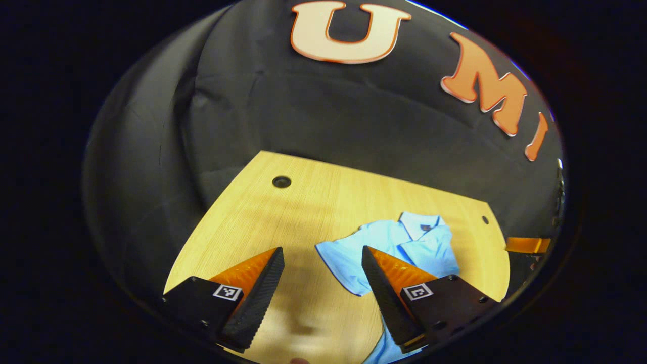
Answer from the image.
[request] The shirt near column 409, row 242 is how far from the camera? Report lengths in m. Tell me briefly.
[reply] 0.315 meters or so.
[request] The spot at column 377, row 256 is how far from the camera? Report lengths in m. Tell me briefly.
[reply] 0.123 meters or so.
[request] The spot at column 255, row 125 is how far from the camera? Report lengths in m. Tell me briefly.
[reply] 0.453 meters or so.
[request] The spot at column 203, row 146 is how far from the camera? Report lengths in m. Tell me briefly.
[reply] 0.418 meters or so.
